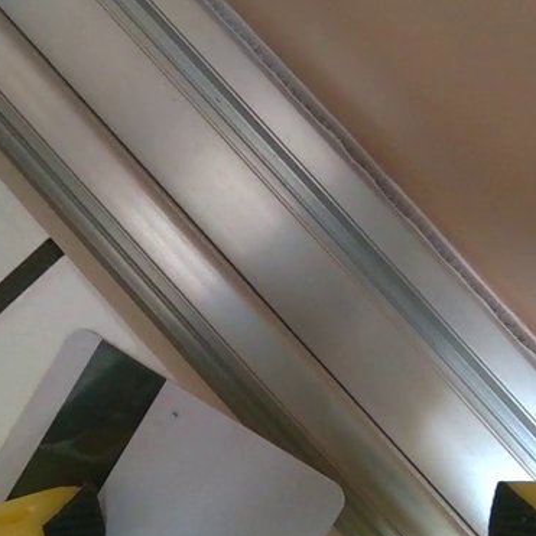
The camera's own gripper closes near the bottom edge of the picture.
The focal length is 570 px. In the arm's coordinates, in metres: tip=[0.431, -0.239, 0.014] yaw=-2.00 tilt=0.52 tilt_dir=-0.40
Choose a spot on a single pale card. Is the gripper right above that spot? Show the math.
Single pale card: pixel (210, 530)
Going straight down, the gripper lands at: (294, 513)
Offset right in the picture ≈ -0.013 m
Offset up in the picture ≈ -0.003 m
Picture right, in the arm's axes = (cos(yaw), sin(yaw)) = (cos(-2.00), sin(-2.00)) = (-0.416, -0.909)
Picture up, in the arm's axes = (-sin(yaw), cos(yaw)) = (0.909, -0.416)
Move = offset right * picture right + offset up * picture up = -0.013 * (-0.416, -0.909) + (-0.003) * (0.909, -0.416) = (0.003, 0.013) m
New position = tip + move = (0.431, -0.239) + (0.003, 0.013) = (0.434, -0.226) m
Length of the move = sqrt(0.003^2 + 0.013^2) = 0.013 m
Lined up (within 0.02 m)? 0.013 < 0.02, so yes
